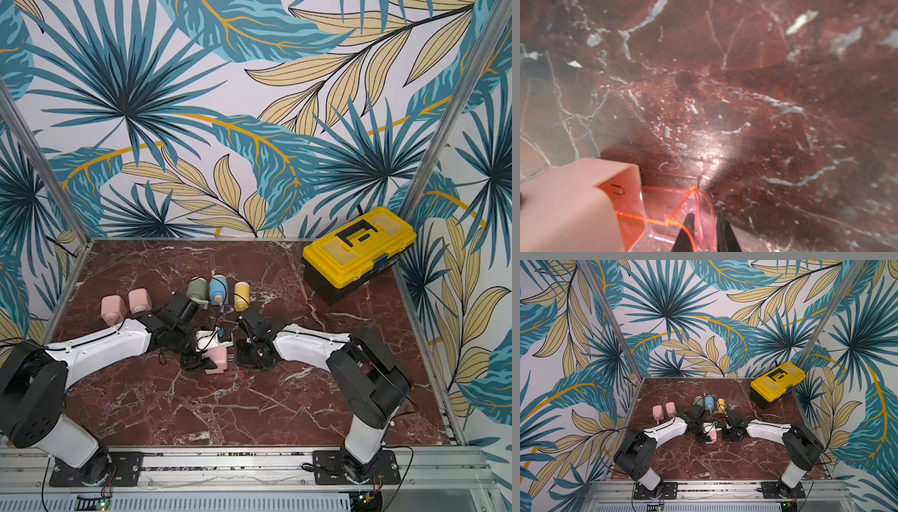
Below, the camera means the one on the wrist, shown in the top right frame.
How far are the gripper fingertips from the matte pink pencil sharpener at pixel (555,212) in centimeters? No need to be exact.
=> 7 cm.
